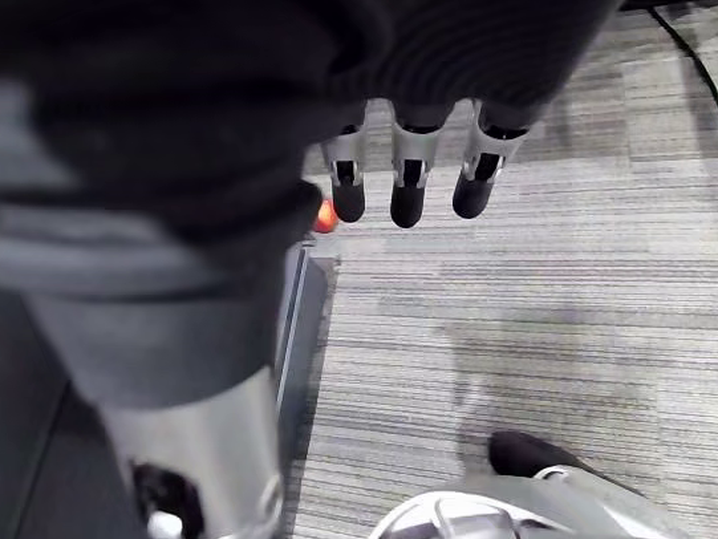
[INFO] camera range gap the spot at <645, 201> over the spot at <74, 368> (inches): 20.1
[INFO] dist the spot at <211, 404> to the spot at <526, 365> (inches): 20.9
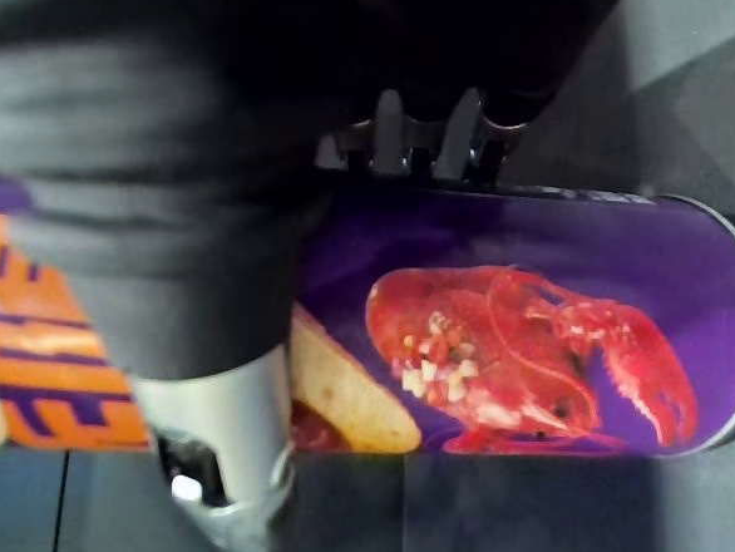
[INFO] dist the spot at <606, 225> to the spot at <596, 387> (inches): 1.5
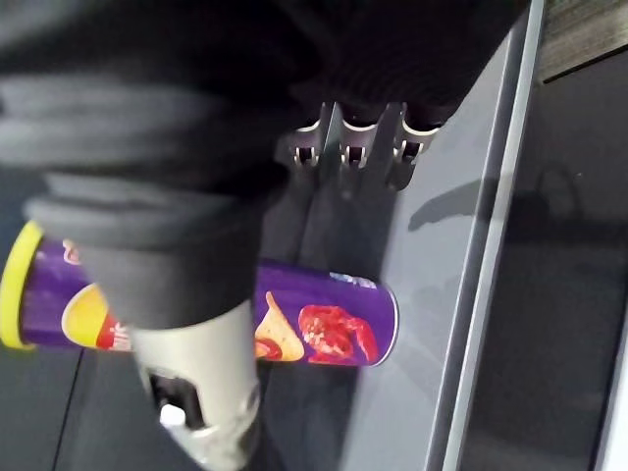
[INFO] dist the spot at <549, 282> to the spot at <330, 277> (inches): 14.2
